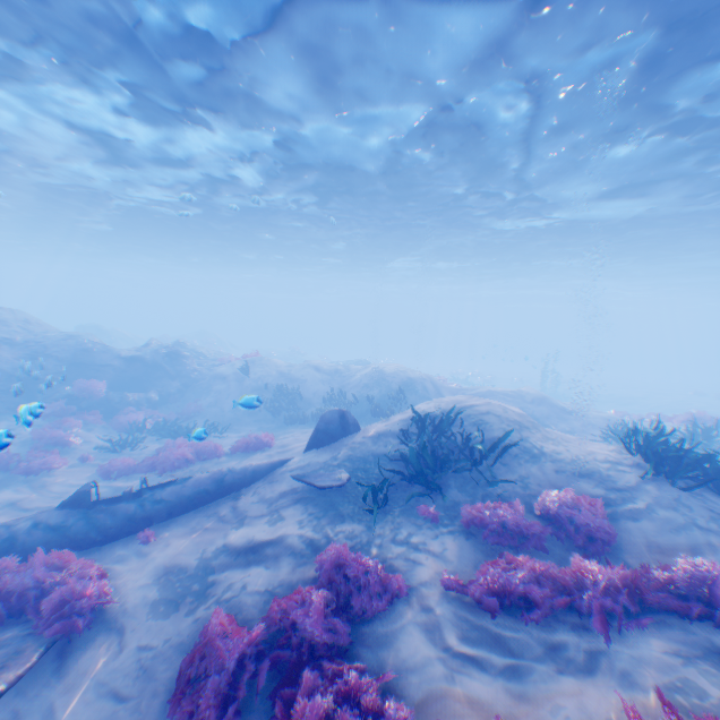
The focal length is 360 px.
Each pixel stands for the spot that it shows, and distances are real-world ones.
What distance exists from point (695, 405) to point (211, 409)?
40.7 m

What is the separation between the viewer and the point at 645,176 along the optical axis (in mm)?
16190

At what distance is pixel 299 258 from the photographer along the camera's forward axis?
131ft

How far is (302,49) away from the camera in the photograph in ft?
32.1

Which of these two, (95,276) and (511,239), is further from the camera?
(95,276)

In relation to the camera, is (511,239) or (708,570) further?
(511,239)

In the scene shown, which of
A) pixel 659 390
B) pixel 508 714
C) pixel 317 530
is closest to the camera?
pixel 508 714

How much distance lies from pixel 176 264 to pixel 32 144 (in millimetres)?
33933

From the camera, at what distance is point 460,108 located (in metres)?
12.0

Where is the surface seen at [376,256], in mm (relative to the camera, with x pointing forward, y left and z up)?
(36655, -1673, 10486)

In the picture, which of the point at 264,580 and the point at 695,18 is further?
the point at 695,18

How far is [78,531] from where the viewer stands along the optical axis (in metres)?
8.07

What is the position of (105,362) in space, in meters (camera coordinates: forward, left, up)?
(19.29, 13.52, -0.15)

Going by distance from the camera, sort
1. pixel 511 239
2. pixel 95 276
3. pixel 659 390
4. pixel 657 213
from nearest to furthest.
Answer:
1. pixel 657 213
2. pixel 511 239
3. pixel 659 390
4. pixel 95 276

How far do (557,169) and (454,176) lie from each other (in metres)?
4.41

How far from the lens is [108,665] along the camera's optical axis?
5433 mm

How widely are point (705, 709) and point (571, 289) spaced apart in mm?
58318

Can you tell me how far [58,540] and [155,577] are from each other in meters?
2.95

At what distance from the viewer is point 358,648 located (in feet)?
15.9

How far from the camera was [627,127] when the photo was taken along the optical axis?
12.6 meters

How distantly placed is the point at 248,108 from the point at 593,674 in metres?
16.4

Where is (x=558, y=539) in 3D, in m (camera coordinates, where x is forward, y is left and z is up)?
(6.60, -3.62, -3.26)

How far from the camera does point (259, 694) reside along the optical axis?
15.3ft
